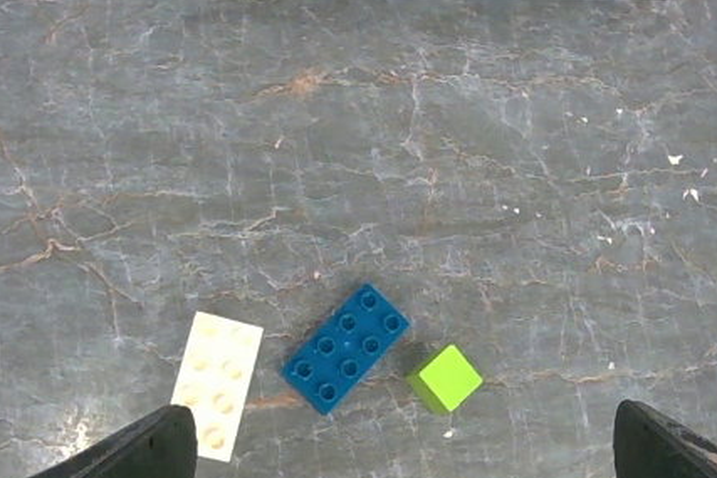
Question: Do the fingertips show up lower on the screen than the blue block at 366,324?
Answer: yes

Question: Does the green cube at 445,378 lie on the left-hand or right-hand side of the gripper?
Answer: right

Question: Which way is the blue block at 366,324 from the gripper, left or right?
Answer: left

